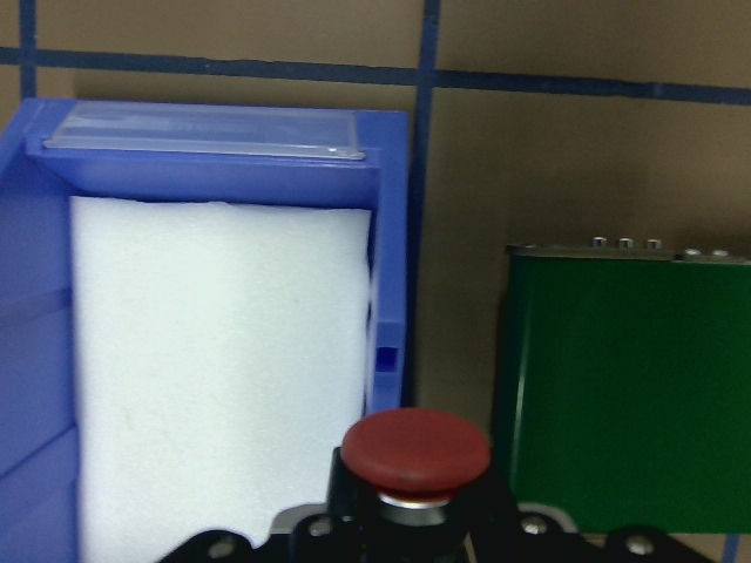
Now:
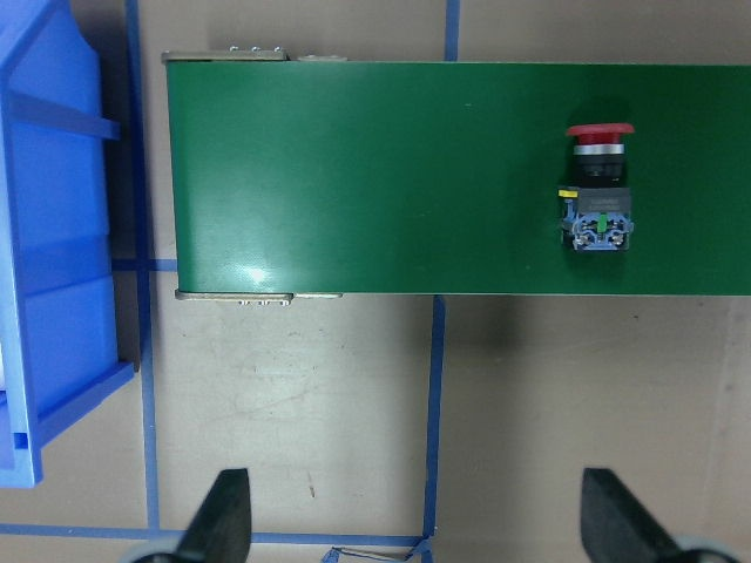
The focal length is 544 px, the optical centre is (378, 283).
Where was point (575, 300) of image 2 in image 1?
out of view
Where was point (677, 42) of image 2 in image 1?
out of view
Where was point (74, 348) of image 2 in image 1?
out of view
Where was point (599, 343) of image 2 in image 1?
out of view
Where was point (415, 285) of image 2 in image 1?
out of view
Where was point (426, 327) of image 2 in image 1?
out of view
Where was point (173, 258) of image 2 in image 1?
hidden
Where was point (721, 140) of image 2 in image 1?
out of view
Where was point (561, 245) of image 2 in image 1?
out of view
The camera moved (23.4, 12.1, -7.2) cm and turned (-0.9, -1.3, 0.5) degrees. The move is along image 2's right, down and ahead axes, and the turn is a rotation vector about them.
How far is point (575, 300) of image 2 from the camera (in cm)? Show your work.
Same point in image 1: out of view, so can't triangulate
Depth by eye ≈ 44.0 cm
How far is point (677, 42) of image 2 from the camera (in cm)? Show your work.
Same point in image 1: out of view, so can't triangulate
Depth by eye ≈ 40.7 cm
